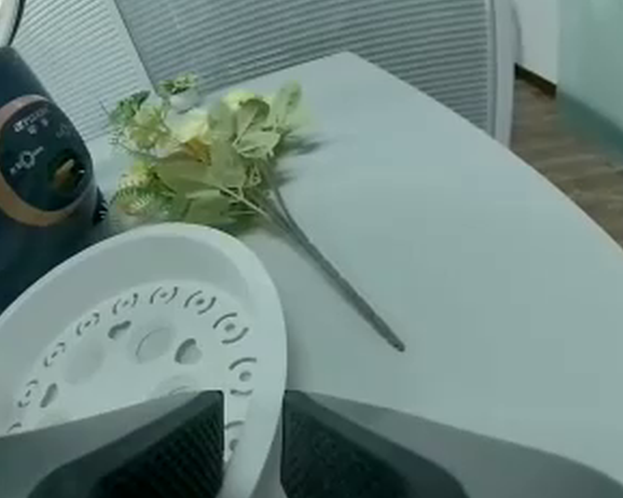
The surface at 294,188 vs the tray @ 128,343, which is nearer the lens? The tray @ 128,343 is closest.
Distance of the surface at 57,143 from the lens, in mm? Looks like 210 millimeters.
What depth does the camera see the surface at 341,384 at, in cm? Roughly 14.7 centimeters from the viewpoint.
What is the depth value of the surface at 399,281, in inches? Roughly 7.2 inches from the viewpoint.
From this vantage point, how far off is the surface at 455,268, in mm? I'd estimate 183 millimeters.
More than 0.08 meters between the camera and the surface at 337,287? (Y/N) Y
